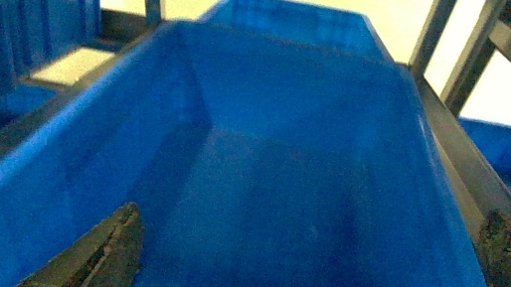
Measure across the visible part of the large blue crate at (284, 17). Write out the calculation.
Real span ≈ 33.3 cm
Edge pixels: (217, 3), (379, 39)
Span in the image = √((379 - 217)² + (39 - 3)²) = 166 px
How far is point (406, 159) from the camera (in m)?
0.411
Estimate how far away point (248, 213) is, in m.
0.496
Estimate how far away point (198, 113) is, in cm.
61.9
